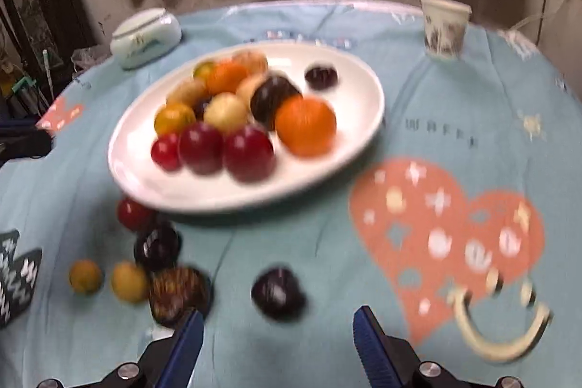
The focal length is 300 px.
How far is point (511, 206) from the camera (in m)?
0.173
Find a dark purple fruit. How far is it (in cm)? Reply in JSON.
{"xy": [322, 76], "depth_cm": 25.6}
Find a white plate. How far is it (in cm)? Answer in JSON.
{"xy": [357, 100], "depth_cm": 23.9}
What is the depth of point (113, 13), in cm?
98.9
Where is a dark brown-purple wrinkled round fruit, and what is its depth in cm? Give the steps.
Location: (277, 295)
Edge pixels: (262, 274), (296, 316)
Apparent size = √((296 - 262)² + (316 - 274)²) = 54 px
Physical size ≈ 3.0 cm
Distance from the camera = focal length · physical size / apparent size = 300 · 3.0 / 54 = 16.7 cm
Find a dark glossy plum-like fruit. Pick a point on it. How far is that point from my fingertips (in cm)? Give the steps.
Where the fingertips would meet: at (282, 319), depth ≈ 12.9 cm
Dark glossy plum-like fruit: at (248, 152), depth ≈ 19.2 cm
Ahead = object depth - fingertip depth = 19.2 - 12.9 = 6.3 cm
Right of the fingertips ≈ -2.3 cm
Down from the fingertips ≈ -9.4 cm
Total distance = √(ahead² + right² + down²) = √(6.3² + (-2.3)² + (-9.4)²) = 11.5 cm
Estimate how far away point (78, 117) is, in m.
0.361
